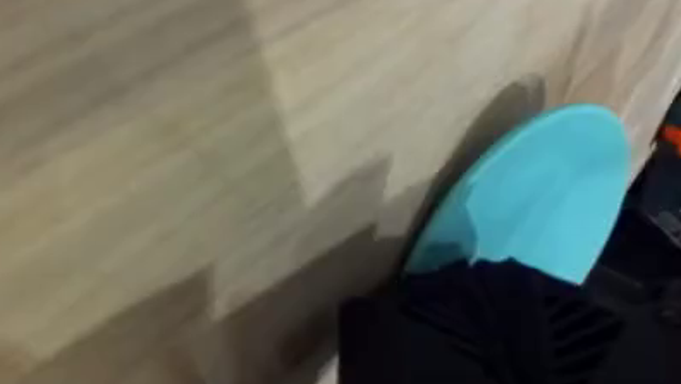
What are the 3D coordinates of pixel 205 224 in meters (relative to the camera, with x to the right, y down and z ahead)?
(-0.021, 0.005, 0.098)

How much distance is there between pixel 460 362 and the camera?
14.3cm

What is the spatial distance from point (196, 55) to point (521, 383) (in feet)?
0.331

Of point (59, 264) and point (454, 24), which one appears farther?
point (454, 24)

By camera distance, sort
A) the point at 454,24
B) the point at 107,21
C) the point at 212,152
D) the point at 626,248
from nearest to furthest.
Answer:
the point at 107,21
the point at 212,152
the point at 454,24
the point at 626,248

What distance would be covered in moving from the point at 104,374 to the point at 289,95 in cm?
5.2

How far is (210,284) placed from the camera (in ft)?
0.350

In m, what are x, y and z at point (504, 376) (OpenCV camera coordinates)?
(0.037, 0.041, 0.140)

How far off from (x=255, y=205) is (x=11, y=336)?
4.4cm

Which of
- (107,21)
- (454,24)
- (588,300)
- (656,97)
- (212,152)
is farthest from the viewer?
(656,97)

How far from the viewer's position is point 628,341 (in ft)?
0.493

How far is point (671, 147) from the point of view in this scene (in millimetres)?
784

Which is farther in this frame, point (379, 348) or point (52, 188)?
point (379, 348)

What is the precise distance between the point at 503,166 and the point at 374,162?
65mm

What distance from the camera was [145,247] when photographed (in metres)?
0.088

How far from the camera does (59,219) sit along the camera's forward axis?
0.073 meters

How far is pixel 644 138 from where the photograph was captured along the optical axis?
669mm

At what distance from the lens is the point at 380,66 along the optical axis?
4.83 inches

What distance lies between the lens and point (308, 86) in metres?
0.105

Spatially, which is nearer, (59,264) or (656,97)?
(59,264)

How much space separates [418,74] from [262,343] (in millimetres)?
68

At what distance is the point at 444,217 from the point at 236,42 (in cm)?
11.1

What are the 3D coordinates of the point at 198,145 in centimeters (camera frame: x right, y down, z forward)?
(-2.0, -0.7, 8.8)
